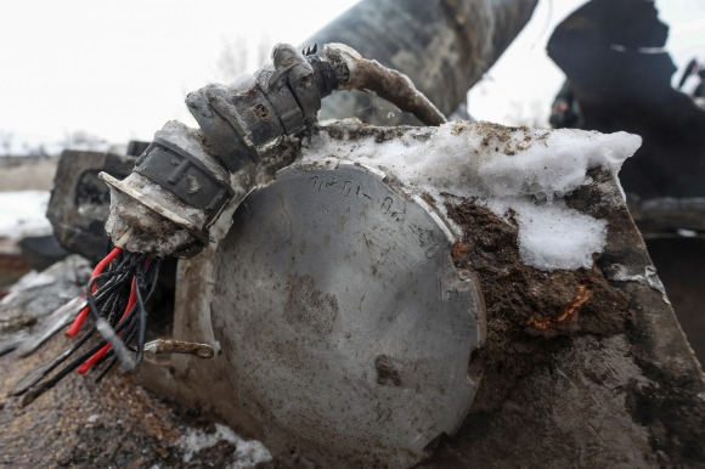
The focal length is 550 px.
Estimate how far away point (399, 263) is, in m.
0.266
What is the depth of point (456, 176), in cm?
27.8
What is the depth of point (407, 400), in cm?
27.2
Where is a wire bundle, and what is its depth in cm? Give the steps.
Location: (110, 322)
Edge pixels: (26, 402), (153, 258)
Size in the image = √((153 − 26)² + (402 − 258)²) = 192 px
Physical size ≈ 10.0 cm
Distance from the camera = focal length × physical size / size in the image = 550 × 10.0 / 192 = 28.6 cm
